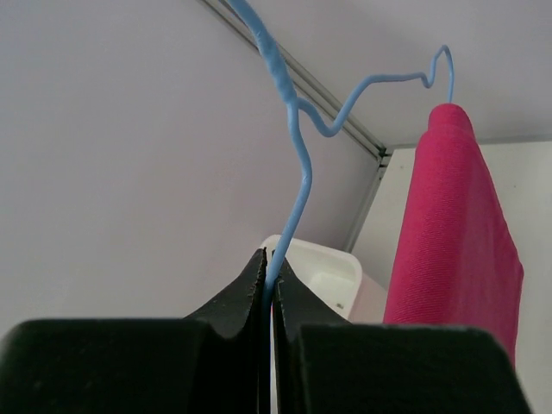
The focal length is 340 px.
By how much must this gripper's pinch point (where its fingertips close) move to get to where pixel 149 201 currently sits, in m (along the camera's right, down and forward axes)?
(-0.211, -0.035, 0.424)

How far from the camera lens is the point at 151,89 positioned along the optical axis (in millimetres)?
553

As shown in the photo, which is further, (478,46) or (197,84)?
(197,84)

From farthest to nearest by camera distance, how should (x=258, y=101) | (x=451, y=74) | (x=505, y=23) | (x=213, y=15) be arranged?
(x=258, y=101)
(x=213, y=15)
(x=451, y=74)
(x=505, y=23)

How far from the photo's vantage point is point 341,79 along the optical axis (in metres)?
0.655

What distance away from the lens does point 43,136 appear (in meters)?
0.482

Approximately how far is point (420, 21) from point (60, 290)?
0.654 meters

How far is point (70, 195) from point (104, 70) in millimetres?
198

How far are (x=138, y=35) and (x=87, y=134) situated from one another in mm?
177

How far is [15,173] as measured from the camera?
0.467 metres

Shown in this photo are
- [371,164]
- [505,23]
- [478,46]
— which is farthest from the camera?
[371,164]

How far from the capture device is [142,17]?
0.532 m

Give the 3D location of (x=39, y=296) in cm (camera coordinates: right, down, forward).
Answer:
(-35.2, 12.9, 49.7)

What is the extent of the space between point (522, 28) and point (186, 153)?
1.676 feet

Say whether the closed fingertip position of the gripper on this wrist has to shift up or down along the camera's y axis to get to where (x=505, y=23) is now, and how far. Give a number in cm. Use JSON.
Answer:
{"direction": "up", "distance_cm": 24.8}

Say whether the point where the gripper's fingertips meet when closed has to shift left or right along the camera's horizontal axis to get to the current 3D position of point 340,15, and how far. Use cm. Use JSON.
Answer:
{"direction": "right", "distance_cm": 10.1}

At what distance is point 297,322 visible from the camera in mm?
76

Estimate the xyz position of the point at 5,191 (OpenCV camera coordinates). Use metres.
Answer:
(-0.374, -0.026, 0.462)

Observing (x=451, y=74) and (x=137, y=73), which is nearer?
(x=451, y=74)

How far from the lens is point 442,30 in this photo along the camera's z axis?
0.456m

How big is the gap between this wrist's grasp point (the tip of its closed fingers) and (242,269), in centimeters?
55.2

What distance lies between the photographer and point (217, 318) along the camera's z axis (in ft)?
0.253

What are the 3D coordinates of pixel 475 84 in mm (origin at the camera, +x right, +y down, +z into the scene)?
(311, -195, 520)

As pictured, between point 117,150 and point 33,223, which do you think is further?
point 117,150

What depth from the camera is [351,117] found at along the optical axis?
29.88 inches

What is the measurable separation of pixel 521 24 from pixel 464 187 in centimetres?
32.5

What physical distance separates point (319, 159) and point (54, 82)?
0.507m
